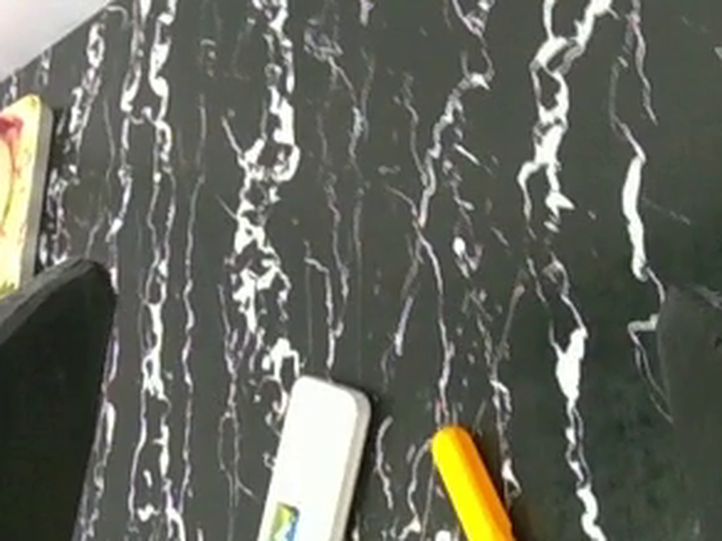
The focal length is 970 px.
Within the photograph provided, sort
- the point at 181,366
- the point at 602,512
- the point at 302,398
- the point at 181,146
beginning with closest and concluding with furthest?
the point at 602,512
the point at 302,398
the point at 181,366
the point at 181,146

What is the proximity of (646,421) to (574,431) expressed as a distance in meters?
0.03

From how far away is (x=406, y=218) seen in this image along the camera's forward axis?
1.574ft

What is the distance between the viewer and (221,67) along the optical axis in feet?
2.08

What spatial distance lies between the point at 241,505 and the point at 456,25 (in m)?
0.28

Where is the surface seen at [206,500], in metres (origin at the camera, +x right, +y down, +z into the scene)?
(-0.087, 0.129, 0.563)

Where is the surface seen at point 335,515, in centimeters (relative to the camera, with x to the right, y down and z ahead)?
(-1.2, 11.3, 46.3)

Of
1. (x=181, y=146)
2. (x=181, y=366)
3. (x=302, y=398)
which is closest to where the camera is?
(x=302, y=398)

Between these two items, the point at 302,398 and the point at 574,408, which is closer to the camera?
the point at 574,408

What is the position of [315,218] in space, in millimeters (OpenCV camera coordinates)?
(-25, -29, 533)

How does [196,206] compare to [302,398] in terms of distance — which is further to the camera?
[196,206]

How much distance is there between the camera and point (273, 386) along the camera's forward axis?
1.758 ft

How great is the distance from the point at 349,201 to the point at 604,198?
16.0cm

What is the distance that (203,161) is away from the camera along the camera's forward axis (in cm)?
63.0

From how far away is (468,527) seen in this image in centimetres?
40.0

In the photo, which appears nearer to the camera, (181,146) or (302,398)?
(302,398)

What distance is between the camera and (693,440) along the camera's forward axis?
0.14 meters

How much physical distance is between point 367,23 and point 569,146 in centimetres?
16.8

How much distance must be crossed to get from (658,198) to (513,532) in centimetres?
14.7

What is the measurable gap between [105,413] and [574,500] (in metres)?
0.38

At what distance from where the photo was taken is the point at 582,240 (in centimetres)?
39.9

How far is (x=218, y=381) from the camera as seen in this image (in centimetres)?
57.5

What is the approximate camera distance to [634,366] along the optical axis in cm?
37.2
